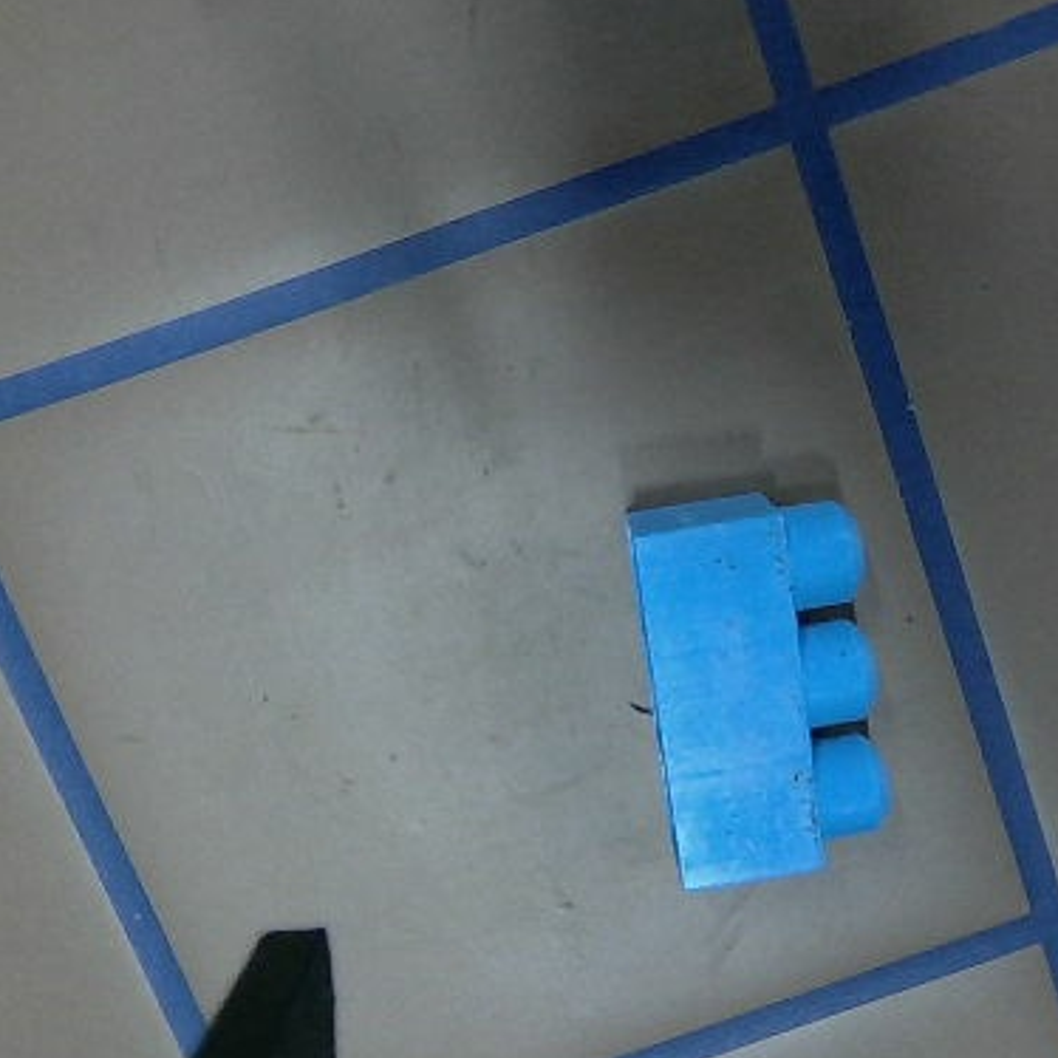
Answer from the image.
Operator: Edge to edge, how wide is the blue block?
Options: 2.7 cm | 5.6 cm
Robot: 5.6 cm
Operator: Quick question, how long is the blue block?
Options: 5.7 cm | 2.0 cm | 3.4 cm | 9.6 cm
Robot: 9.6 cm
